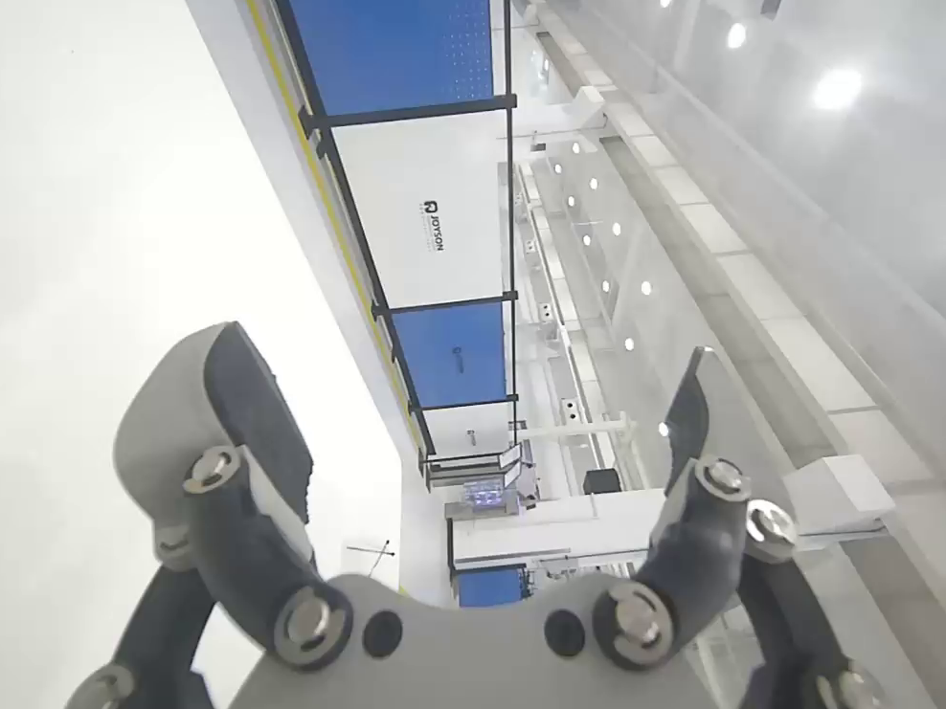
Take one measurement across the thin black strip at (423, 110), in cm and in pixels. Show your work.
True span ≈ 105.4 cm
Edges: (313, 123), (516, 100)
Span in the image = sqrt((516 - 313)^2 + (123 - 100)^2) = 204 px
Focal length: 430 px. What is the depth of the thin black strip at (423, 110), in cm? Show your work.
Depth = focal length * true span / span in the image = 430 * 105.4 / 204 = 222.2 cm
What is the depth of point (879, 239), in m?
3.698
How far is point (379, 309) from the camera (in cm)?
298.4
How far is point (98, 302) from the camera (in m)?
0.240
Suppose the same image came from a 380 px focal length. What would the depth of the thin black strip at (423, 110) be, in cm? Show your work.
Depth = focal length * true span / span in the image = 380 * 105.4 / 204 = 196.3 cm
